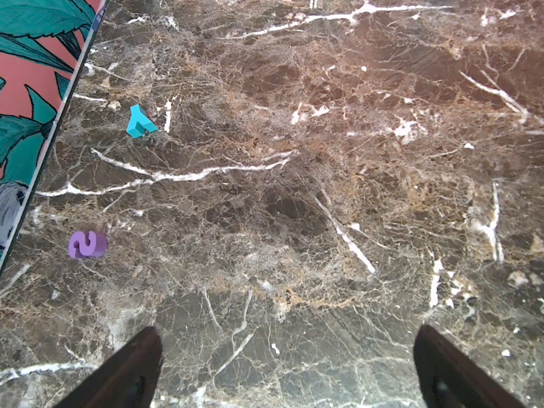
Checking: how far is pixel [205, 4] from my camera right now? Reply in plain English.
The camera sees pixel [205, 4] at a depth of 34.1 cm.
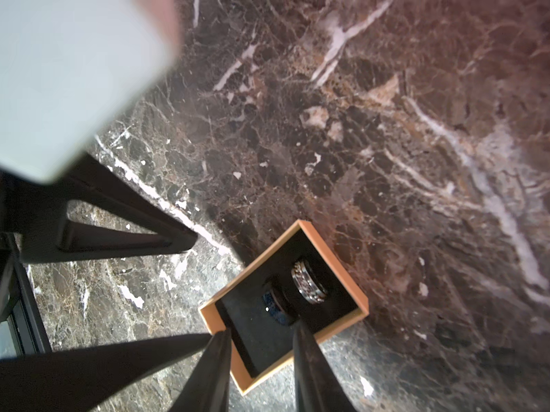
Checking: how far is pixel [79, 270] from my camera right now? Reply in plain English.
The camera sees pixel [79, 270] at a depth of 21.4 cm.
